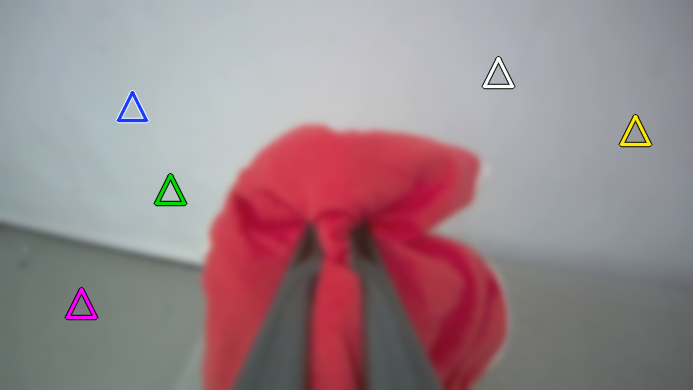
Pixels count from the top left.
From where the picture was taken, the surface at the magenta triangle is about 68.5 cm away.
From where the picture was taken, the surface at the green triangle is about 57.0 cm away.
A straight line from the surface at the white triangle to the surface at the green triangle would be 62.1 cm long.
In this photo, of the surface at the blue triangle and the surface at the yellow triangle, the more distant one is the surface at the blue triangle.
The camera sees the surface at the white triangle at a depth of 27.1 cm.
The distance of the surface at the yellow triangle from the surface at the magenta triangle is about 115.6 cm.
